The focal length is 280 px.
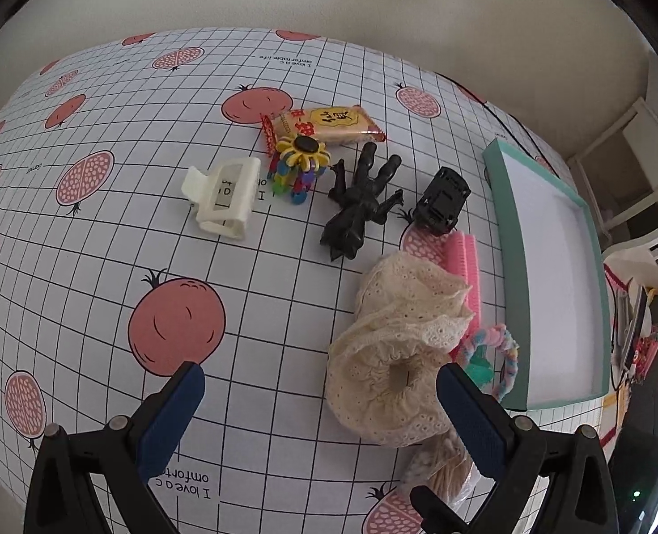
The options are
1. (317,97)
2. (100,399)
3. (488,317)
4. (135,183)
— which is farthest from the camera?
(317,97)

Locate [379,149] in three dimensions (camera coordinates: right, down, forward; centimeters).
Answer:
(4.9, -11.3, 24.2)

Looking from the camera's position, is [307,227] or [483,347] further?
[307,227]

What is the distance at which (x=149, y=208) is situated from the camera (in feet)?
0.578

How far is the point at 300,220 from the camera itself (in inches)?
7.80

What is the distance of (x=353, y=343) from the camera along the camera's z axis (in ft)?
0.475

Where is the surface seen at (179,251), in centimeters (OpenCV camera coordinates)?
(-10.4, -1.2, 17.1)

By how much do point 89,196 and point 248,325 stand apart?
0.188 m

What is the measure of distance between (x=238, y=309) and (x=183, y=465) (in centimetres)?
11.5

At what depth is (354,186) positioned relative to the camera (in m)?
0.195

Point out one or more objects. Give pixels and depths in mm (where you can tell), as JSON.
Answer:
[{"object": "white grid cloth", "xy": [97, 265], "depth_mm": 152}, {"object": "cream lace scrunchie", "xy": [392, 337]}]

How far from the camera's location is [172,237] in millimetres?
173

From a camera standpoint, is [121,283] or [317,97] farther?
[317,97]

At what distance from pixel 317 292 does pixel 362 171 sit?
0.324 feet

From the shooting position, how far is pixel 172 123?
0.682ft

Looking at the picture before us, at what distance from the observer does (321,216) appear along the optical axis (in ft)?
0.666

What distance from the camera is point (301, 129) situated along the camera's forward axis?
0.646ft

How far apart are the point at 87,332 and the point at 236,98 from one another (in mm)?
252
